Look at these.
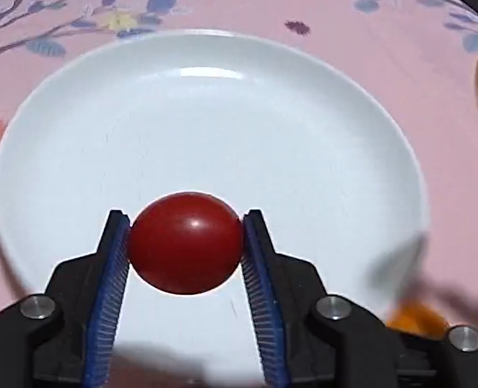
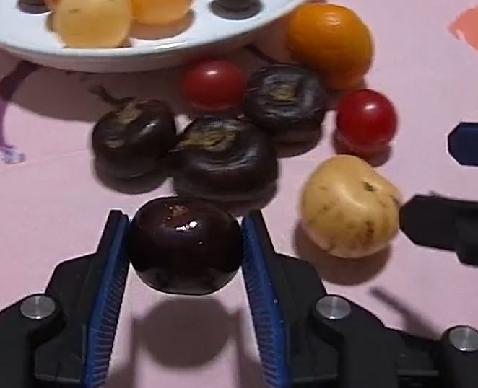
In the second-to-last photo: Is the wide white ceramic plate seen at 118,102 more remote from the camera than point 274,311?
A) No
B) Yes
B

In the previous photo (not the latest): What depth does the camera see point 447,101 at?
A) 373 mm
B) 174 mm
A

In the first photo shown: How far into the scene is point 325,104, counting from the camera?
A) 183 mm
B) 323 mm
B

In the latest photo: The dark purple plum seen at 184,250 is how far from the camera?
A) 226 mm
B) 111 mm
B

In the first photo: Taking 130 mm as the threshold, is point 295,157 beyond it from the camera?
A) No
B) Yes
B

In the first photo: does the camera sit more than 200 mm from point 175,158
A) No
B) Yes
B

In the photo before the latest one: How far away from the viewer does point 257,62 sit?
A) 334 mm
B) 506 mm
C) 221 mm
A

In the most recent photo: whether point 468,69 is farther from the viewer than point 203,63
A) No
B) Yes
B

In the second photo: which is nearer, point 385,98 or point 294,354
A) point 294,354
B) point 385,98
A

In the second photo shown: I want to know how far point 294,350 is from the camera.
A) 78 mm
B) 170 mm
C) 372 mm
A

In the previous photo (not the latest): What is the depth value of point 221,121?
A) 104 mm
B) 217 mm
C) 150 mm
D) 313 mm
D

